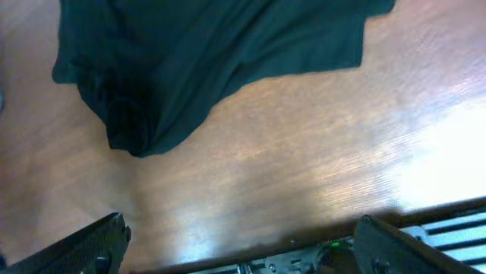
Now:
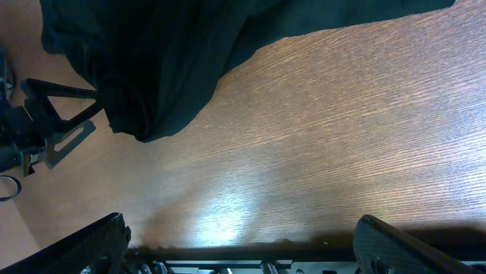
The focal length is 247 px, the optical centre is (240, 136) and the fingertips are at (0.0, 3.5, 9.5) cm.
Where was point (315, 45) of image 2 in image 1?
[282, 85]
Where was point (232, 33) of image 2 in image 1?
[227, 73]
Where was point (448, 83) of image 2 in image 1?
[365, 111]
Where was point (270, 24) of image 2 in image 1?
[254, 69]
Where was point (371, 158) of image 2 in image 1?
[323, 164]
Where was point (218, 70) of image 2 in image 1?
[214, 98]
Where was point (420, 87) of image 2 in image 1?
[349, 114]
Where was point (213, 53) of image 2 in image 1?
[210, 86]
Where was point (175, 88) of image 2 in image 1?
[175, 112]
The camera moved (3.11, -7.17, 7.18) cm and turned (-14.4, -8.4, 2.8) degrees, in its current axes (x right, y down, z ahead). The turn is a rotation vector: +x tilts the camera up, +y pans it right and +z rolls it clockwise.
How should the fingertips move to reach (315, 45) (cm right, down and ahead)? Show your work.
Match in image 1: (282, 85)
Lens distortion: small
Corrected for the turn = (282, 85) rotated by (14.4, 8.4, -2.8) degrees = (322, 8)
Parallax in y = 8 - 45 = -37 px
Pixels from centre = 8 - 136 = -128 px
Depth = (focal length * move down - pixels from centre * move ahead) / parallax = (247 * (-7.17) - (-128) * 7.18) / (-37) = (-1770.99 - (-919.04)) / (-37) = -851.95 / (-37) = 23.0 cm
Right of the camera = (x - centre x) * depth / focal length = (315 - 240) * 23.0 / 247 = 7.0 cm
Down from the camera = (y - centre y) * depth / focal length = (45 - 136) * 23.0 / 247 = -8.5 cm
From the fingertips = (right, down, depth) - fingertips = (7.0, -8.5, 23.0) - (0.0, 3.5, 9.5) = (7.0, -12.0, 13.5) cm
Is that point where the fingertips would close? no
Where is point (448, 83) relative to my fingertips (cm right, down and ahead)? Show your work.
Match in image 1: (365, 111)
Lens distortion: small
Corrected for the turn = (365, 111) rotated by (14.4, 8.4, -2.8) degrees = (422, 31)
Parallax in y = 31 - 83 = -52 px
Pixels from centre = 31 - 136 = -105 px
Depth = (focal length * move down - pixels from centre * move ahead) / parallax = (247 * (-7.17) - (-105) * 7.18) / (-52) = (-1770.99 - (-753.9)) / (-52) = -1017.09 / (-52) = 19.6 cm
Right of the camera ≈ 16.7 cm
Down from the camera ≈ -4.2 cm
From the fingertips = (right, down, depth) - fingertips = (16.7, -4.2, 19.6) - (0.0, 3.5, 9.5) = (16.7, -7.7, 10.1) cm
Is that point where the fingertips would close? no
